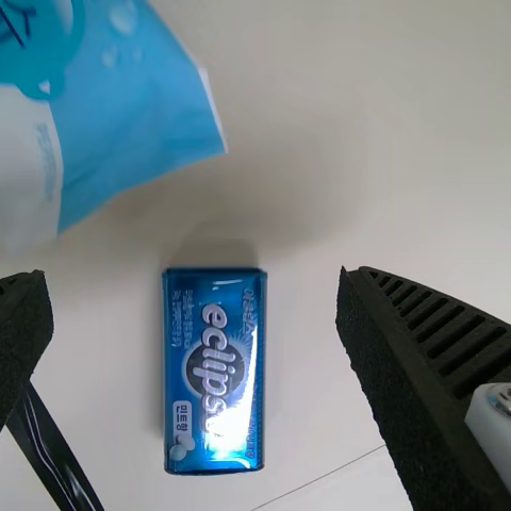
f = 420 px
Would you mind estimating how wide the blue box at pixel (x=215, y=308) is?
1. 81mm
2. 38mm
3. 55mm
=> 2. 38mm
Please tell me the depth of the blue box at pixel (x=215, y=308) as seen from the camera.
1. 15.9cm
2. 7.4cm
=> 1. 15.9cm
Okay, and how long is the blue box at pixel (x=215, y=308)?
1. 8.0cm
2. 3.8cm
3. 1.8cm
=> 1. 8.0cm
